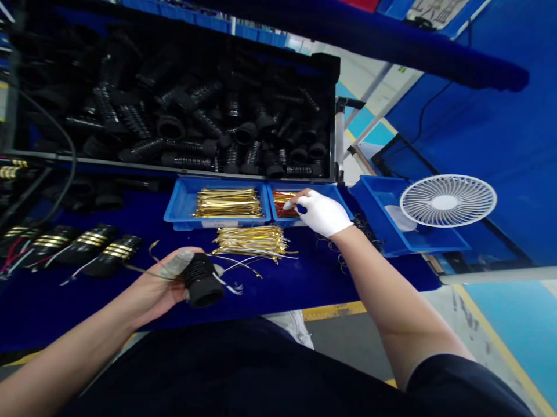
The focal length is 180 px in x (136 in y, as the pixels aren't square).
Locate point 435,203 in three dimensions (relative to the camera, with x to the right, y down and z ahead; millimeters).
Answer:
(337, -13, 393)

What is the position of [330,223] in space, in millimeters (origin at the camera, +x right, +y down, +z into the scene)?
(91, 36, 319)

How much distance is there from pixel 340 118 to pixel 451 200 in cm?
52.2

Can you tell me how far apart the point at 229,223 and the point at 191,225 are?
7.7cm

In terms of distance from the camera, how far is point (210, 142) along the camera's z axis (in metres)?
0.351

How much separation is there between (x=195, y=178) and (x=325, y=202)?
12.11 inches

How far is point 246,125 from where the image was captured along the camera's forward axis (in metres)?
0.361

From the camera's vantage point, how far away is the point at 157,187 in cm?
41.5

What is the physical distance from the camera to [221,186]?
0.443 meters

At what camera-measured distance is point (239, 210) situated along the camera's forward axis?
16.04 inches

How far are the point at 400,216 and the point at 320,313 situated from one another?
42.73 inches

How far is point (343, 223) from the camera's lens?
1.078ft

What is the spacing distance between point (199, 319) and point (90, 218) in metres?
0.321

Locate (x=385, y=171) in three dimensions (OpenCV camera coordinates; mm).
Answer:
(405, -185, 692)

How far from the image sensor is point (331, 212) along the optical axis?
1.069 ft

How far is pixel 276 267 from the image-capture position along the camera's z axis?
376mm

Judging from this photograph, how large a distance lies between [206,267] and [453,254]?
64.0 centimetres

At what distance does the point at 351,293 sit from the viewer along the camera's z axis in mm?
380
